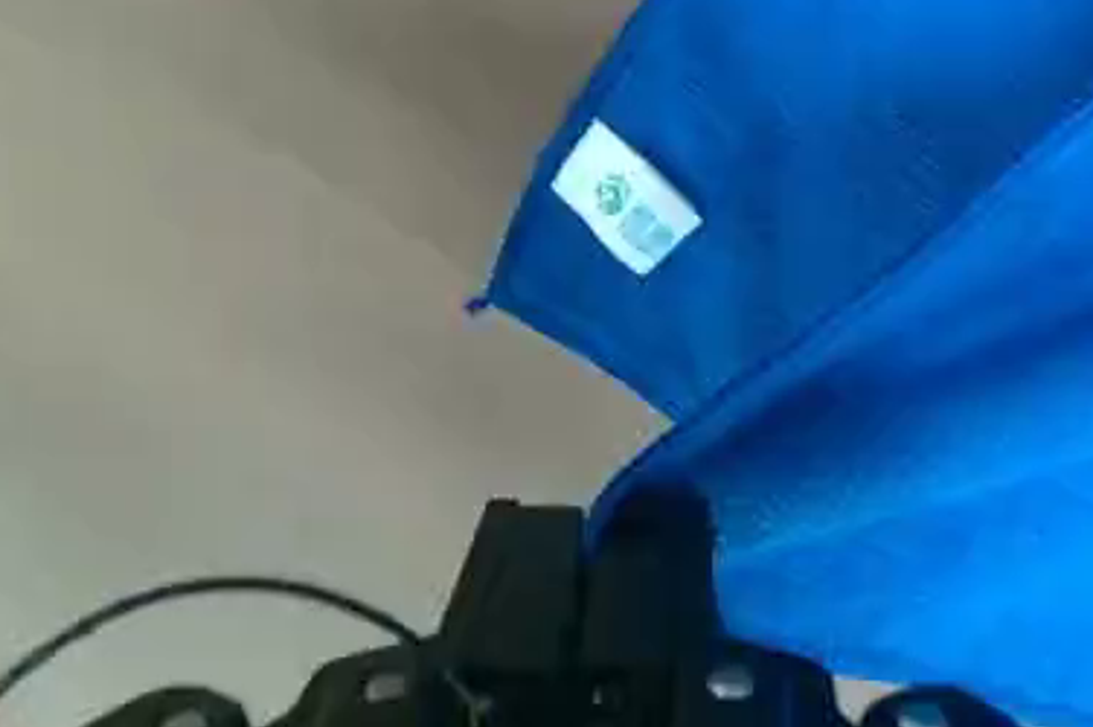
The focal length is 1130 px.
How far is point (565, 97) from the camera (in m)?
0.27
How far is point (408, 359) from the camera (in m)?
0.30
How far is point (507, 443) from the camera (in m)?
0.30
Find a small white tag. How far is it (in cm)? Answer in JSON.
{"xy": [606, 184], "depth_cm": 27.3}
